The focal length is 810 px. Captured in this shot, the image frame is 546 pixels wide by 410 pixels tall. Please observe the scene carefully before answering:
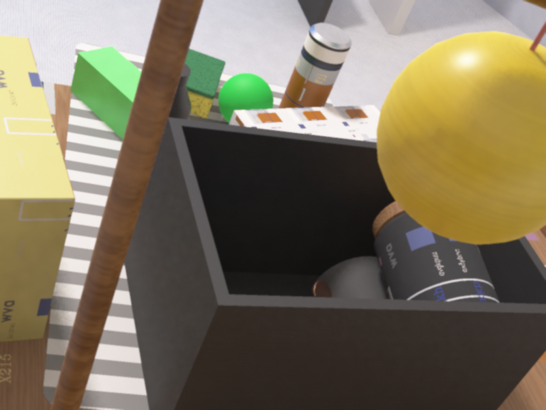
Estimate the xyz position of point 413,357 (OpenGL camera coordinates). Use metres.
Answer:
(0.108, -0.116, -0.624)

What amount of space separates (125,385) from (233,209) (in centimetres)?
18.2

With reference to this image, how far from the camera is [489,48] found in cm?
23.7

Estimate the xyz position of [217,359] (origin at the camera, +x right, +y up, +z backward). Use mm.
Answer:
(-38, -107, -562)

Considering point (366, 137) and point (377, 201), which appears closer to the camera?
point (377, 201)

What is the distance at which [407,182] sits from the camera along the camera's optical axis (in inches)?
9.62

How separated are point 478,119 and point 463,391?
0.498 meters

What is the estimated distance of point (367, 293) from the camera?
71.7cm

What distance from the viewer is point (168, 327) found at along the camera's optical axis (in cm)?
61.9

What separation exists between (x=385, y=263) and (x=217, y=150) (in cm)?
17.2

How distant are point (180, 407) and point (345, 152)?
0.269m

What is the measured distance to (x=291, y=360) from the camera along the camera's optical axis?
1.922ft

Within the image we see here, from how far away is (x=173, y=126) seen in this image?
65.4 cm

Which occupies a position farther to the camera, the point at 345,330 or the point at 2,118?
the point at 2,118

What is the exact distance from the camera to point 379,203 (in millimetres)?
782

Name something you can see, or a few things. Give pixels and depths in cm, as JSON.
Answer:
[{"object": "can", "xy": [317, 67], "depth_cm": 96.5}, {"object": "ball", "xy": [244, 94], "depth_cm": 95.0}]

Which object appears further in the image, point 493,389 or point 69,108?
point 69,108

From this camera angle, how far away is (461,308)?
1.969 ft
